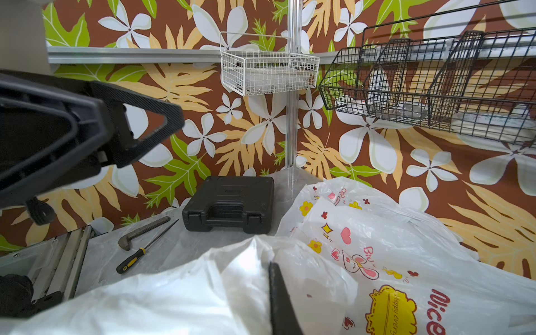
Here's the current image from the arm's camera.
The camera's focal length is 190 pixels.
Determine whether the plastic bag at column 428, row 291 lies to the left or right of the gripper fingers in image coordinates.
Answer:
right
Which way must the plastic bag at column 428, row 291 move to reach the black case at column 231, row 201, left or right?
Answer:
left
Is it true that advancing the gripper 200 mm would make its fingertips overshoot the black case at column 231, row 201?
Answer:
no
